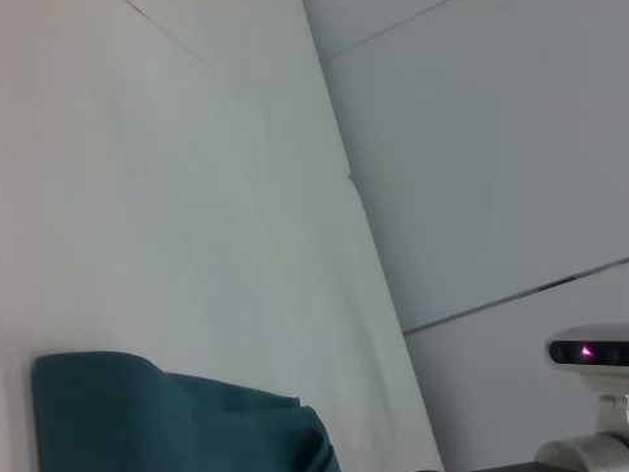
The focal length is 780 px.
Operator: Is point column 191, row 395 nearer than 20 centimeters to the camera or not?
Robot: No
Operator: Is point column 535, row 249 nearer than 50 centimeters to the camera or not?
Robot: No
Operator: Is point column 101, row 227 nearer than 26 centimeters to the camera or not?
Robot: No
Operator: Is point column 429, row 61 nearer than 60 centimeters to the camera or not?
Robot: No
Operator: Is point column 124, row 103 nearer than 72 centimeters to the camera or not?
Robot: Yes
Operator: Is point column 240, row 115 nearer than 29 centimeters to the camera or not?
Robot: No
